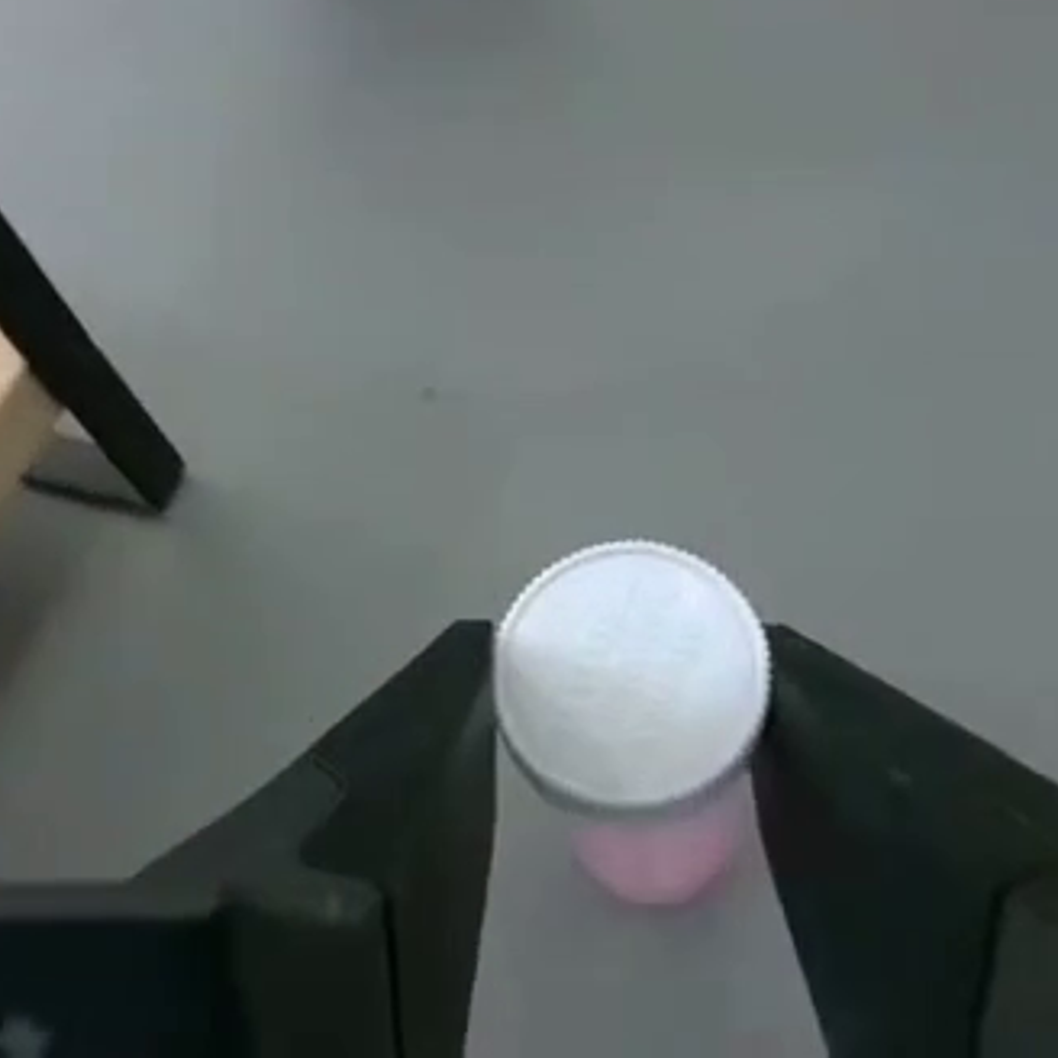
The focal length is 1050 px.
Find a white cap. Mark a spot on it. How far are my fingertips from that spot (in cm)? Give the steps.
Where the fingertips would meet: at (624, 671), depth ≈ 11.0 cm
White cap: at (630, 659), depth ≈ 9.4 cm
Forward = object depth - fingertip depth = 9.4 - 11.0 = -1.6 cm
Right of the fingertips ≈ -0.1 cm
Down from the fingertips ≈ -0.4 cm
Straight-line distance = √(forward² + right² + down²) = √((-1.6)² + (-0.1)² + (-0.4)²) = 1.7 cm
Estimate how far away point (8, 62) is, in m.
0.275
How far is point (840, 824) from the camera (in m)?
0.080
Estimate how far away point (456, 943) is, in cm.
8.0
